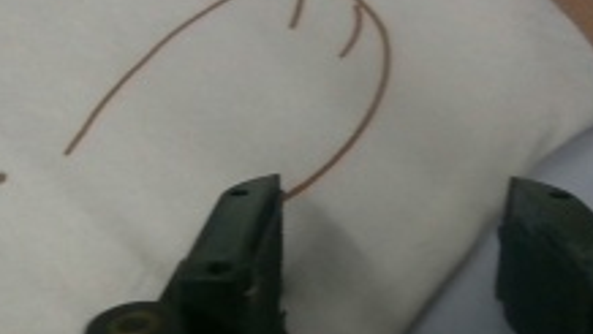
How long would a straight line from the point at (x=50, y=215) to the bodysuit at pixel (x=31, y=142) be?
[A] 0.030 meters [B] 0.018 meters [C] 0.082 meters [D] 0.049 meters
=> [B]
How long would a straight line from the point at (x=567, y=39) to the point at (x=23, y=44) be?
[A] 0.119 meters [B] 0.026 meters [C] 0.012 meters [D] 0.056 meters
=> [A]
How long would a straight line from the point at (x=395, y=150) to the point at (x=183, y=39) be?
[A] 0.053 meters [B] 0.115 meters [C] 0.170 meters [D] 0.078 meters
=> [A]
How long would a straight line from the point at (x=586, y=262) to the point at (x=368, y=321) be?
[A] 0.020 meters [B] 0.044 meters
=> [B]
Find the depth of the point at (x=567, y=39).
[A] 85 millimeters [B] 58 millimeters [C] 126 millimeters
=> [C]
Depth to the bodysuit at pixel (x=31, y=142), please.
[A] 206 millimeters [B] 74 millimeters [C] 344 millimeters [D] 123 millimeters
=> [D]
